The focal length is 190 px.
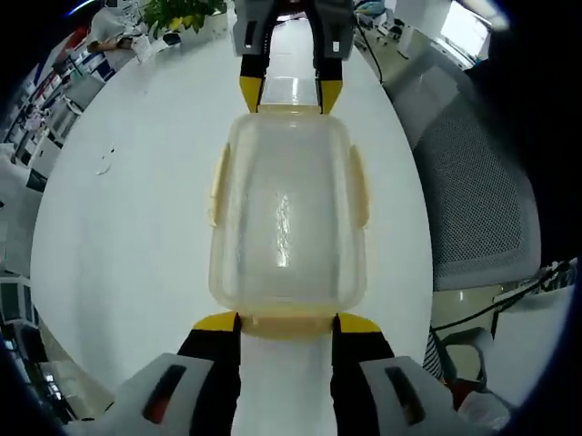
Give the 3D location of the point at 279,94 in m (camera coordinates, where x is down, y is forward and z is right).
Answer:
(-0.237, 0.292, -0.016)

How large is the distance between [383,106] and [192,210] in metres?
0.383

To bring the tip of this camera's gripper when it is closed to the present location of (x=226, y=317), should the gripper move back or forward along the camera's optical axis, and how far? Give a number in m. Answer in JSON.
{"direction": "back", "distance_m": 0.026}

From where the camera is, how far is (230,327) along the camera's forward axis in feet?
0.289

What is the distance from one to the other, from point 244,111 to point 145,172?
0.196 m

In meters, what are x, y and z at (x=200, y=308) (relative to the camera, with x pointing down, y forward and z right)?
(0.098, 0.194, -0.103)

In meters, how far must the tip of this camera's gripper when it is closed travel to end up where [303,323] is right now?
0.022

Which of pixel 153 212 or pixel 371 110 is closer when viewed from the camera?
pixel 153 212

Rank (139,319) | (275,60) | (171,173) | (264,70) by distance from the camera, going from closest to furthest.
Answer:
(264,70)
(139,319)
(171,173)
(275,60)

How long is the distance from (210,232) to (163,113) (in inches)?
11.77

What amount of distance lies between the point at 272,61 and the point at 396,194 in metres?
0.408

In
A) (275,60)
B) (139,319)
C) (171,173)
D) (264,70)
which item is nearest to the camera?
(264,70)

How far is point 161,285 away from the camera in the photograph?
0.199 meters

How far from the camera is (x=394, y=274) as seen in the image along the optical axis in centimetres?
20.8

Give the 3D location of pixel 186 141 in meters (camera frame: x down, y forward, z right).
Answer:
(-0.136, 0.261, -0.165)

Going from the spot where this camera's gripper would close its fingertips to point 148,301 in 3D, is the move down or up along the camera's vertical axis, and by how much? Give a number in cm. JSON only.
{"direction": "down", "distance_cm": 5.1}

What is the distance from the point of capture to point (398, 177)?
0.808ft

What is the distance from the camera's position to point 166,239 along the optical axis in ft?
0.711

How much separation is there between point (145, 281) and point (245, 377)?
0.179m

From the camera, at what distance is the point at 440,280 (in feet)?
0.661

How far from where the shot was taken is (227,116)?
0.275 m

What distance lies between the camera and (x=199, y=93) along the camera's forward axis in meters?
0.301

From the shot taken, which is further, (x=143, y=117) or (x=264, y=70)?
(x=143, y=117)

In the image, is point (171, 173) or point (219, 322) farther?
point (171, 173)

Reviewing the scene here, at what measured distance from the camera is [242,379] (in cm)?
17.0

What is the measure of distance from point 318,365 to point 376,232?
176 millimetres

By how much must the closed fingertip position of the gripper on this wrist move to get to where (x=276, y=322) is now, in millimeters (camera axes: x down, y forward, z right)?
(12, -14, -5)
